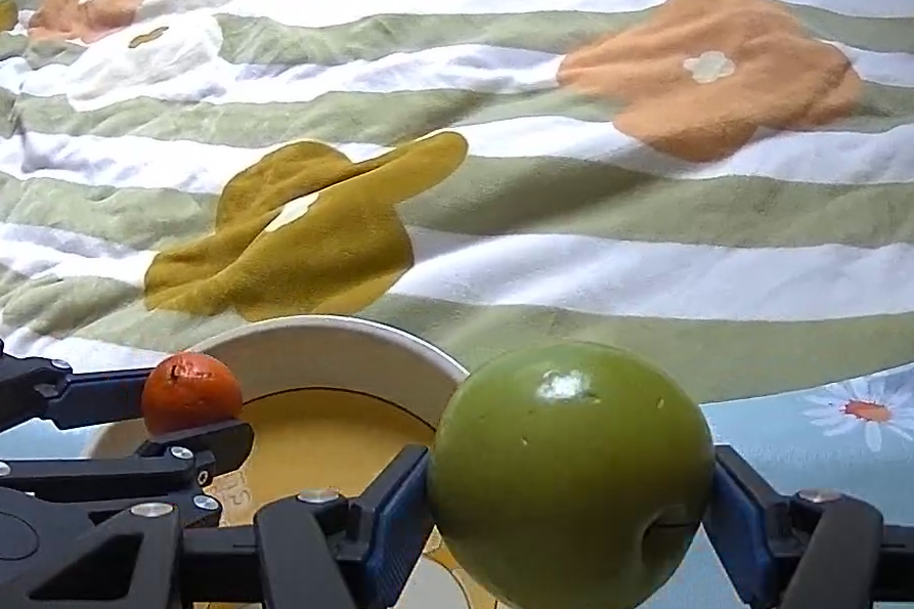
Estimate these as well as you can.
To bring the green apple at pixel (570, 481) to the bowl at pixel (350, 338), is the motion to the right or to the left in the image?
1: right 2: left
2
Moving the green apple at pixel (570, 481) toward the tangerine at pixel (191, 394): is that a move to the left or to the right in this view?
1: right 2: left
2
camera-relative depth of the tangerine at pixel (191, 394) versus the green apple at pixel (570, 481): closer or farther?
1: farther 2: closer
1
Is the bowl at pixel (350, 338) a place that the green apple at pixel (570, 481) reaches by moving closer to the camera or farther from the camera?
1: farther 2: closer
1
